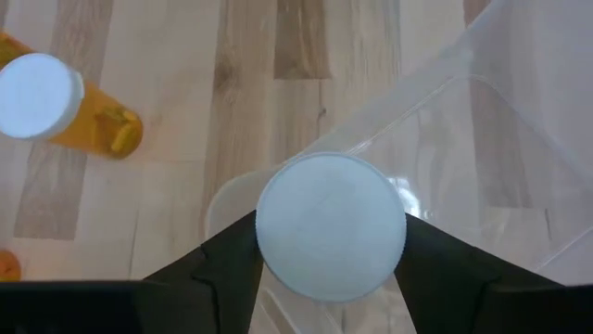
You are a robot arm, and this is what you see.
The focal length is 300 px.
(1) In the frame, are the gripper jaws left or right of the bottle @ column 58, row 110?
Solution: right
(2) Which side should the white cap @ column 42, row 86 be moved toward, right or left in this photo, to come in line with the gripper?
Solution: right
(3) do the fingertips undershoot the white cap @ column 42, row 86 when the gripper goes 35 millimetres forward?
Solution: yep
